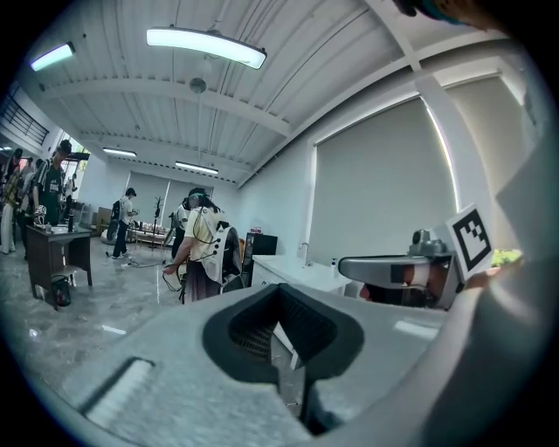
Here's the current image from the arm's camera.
Of the point at 277,189 and the point at 192,165, the one sitting further away is the point at 192,165.
The camera is separated from the point at 369,239 by 1.10 meters.
From where the picture was taken, the point at 341,142 is about 1.53 meters away.
A string stretched from the point at 341,142 to the point at 163,206 would measure 5.16 meters.
Of the two, the point at 285,140 and the point at 347,154, the one nearest the camera is the point at 347,154.
